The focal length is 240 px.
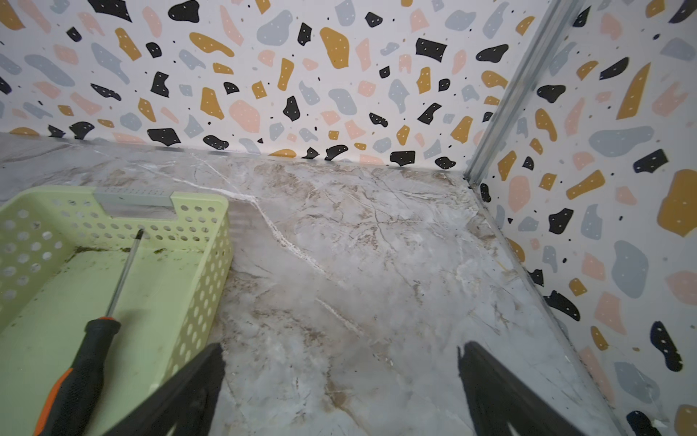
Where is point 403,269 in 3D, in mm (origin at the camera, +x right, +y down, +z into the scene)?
(84, 71, 343)

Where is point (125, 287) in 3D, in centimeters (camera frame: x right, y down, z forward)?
(-24.9, 7.7, 27.8)

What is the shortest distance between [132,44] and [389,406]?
23.44 inches

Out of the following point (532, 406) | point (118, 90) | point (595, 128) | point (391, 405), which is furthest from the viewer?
point (118, 90)

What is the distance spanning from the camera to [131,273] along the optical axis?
0.955 feet

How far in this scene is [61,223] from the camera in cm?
28.0

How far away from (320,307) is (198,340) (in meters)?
0.12

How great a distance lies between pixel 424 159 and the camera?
0.55 meters

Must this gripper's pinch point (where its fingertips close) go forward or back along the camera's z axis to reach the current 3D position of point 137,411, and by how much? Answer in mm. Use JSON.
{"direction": "back", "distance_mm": 32}

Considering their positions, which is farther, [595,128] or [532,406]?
[595,128]

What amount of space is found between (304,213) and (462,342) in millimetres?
270

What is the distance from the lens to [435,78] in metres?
0.44

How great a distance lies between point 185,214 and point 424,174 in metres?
0.42

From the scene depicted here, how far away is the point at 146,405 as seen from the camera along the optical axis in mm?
64

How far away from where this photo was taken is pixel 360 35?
394 millimetres

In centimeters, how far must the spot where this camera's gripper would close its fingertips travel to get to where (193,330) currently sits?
18.5

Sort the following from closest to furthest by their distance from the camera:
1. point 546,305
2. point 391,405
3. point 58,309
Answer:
point 391,405 → point 58,309 → point 546,305

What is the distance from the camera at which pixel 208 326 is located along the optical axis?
0.826ft

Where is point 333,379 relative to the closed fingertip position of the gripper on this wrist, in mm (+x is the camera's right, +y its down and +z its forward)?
(-8, 103, 149)

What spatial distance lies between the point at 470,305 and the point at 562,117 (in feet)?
1.04

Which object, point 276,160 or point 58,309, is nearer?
point 58,309

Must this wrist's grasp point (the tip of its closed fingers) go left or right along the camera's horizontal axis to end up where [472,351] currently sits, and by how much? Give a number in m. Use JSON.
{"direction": "right", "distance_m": 0.047}

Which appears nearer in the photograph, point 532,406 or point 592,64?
point 532,406

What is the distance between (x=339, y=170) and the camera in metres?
0.48

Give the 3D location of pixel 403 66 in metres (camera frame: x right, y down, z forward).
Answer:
(0.106, -0.243, 0.425)

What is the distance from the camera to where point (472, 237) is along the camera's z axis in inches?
15.83

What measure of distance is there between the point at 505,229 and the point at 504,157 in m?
0.14
